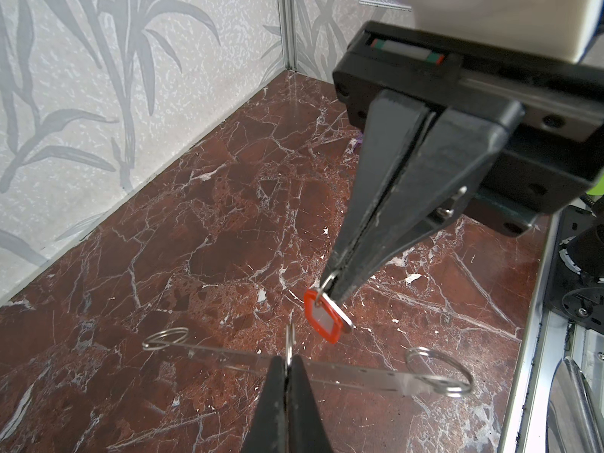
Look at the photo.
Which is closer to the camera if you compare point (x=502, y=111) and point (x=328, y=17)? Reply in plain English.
Looks like point (x=502, y=111).
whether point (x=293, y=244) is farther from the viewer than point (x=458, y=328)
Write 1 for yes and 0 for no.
1
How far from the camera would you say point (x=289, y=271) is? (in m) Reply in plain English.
It's 0.429 m away.
